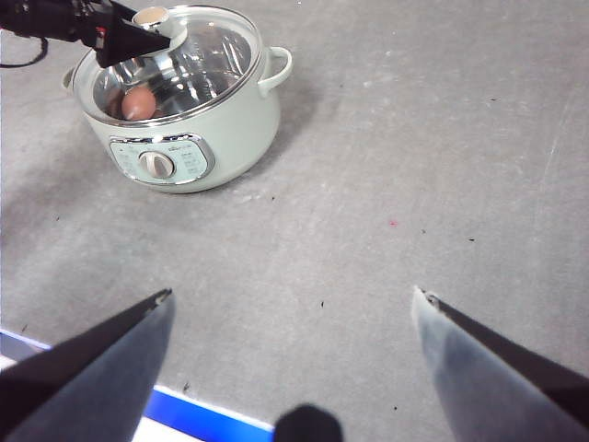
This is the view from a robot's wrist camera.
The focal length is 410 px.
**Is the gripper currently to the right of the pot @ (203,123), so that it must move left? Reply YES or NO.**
YES

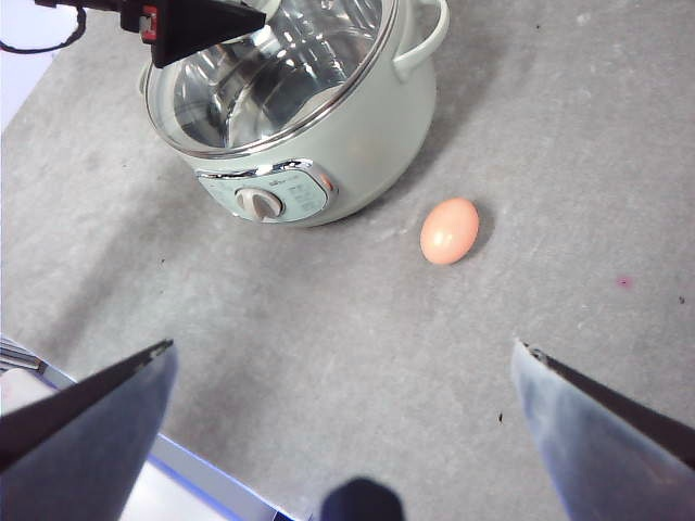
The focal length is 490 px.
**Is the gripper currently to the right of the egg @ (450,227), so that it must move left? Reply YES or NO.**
NO

